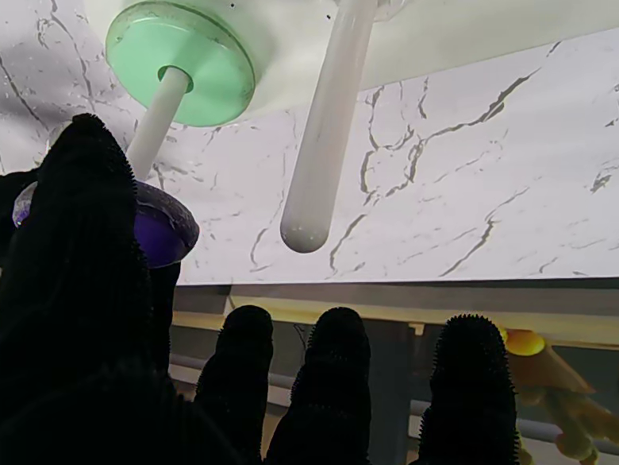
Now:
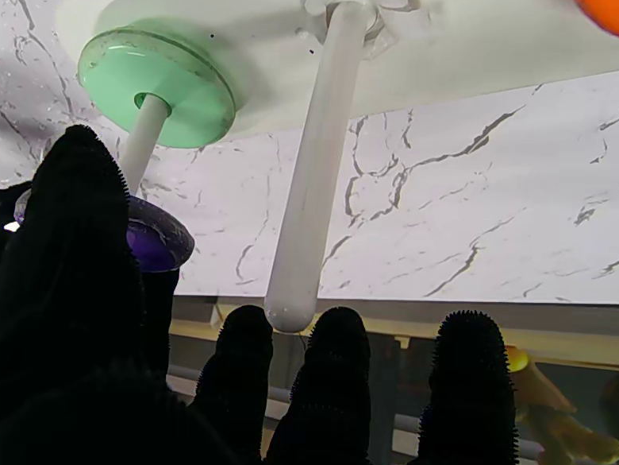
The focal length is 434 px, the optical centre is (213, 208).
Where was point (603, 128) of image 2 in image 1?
[618, 89]
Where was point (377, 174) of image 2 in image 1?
[392, 147]
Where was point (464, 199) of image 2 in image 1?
[479, 170]
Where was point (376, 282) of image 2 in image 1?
[391, 263]
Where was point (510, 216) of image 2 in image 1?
[526, 186]
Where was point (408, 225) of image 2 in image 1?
[423, 200]
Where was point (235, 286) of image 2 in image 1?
[249, 273]
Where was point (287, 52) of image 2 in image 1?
[308, 15]
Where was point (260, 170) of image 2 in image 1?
[276, 148]
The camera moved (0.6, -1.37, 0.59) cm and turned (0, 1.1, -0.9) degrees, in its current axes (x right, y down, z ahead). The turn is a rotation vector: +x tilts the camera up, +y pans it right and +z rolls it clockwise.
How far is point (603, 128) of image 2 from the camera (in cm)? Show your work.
Match in image 1: (618, 89)
Lens distortion: too large to triangulate
Depth by eye ≈ 16.7 cm
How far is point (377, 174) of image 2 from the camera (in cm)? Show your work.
Match in image 1: (392, 147)
Lens distortion: small
Without the rotation = (392, 147) rotated by (0, -1.1, 0.9) degrees = (383, 150)
Parallax in y = 150 - 174 = -24 px
Pixels from centre = 150 - 208 = -58 px
Depth = (focal length × move down - pixels from centre × move ahead) / parallax = (434 × (-1.37) - (-58) × 0.59) / (-24) = (-594.58 - (-34.22)) / (-24) = -560.36 / (-24) = 23.3 cm
